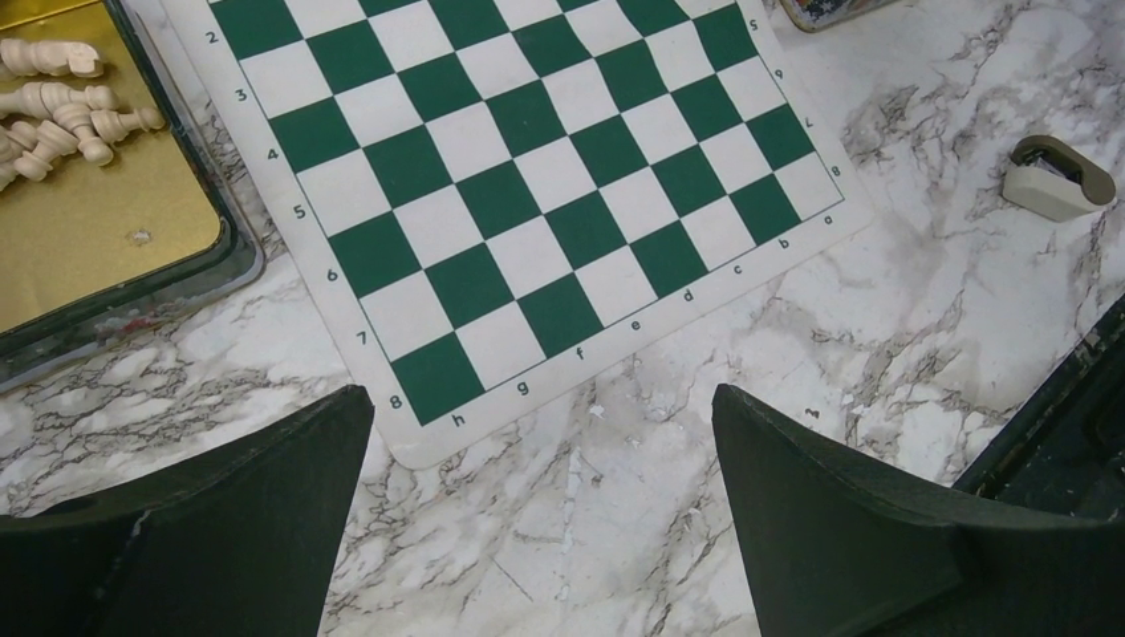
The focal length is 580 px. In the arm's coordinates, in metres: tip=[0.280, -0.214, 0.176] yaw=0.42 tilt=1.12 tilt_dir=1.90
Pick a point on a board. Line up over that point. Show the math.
Board: at (548, 169)
Going straight down, the gripper lands at: (495, 431)
Gap right in the image ≈ 0.027 m
Gap up in the image ≈ 0.149 m
Image right, in the arm's axes = (cos(yaw), sin(yaw)) = (cos(0.42), sin(0.42)) = (0.913, 0.408)
Image up, in the arm's axes = (-sin(yaw), cos(yaw)) = (-0.408, 0.913)
Move = gap right × image right + gap up × image up = 0.027 × (0.913, 0.408) + 0.149 × (-0.408, 0.913) = (-0.036, 0.147) m
New position = tip + move = (0.280, -0.214) + (-0.036, 0.147) = (0.244, -0.067) m
Distance to move = √((-0.036)² + 0.147²) = 0.151 m
Lined up already (within 0.02 m)? 0.151 ≥ 0.02, so no
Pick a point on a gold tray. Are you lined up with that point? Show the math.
Gold tray: at (100, 224)
Going straight down, the gripper lands at: (495, 431)
Gap right in the image ≈ -0.196 m
Gap up in the image ≈ 0.098 m
Image right, in the arm's axes = (cos(yaw), sin(yaw)) = (cos(0.42), sin(0.42)) = (0.913, 0.408)
Image up, in the arm's axes = (-sin(yaw), cos(yaw)) = (-0.408, 0.913)
Move = gap right × image right + gap up × image up = -0.196 × (0.913, 0.408) + 0.098 × (-0.408, 0.913) = (-0.219, 0.010) m
New position = tip + move = (0.280, -0.214) + (-0.219, 0.010) = (0.061, -0.204) m
Distance to move = √((-0.219)² + 0.010²) = 0.219 m
Lined up (within 0.02 m)? 0.219 ≥ 0.02, so no
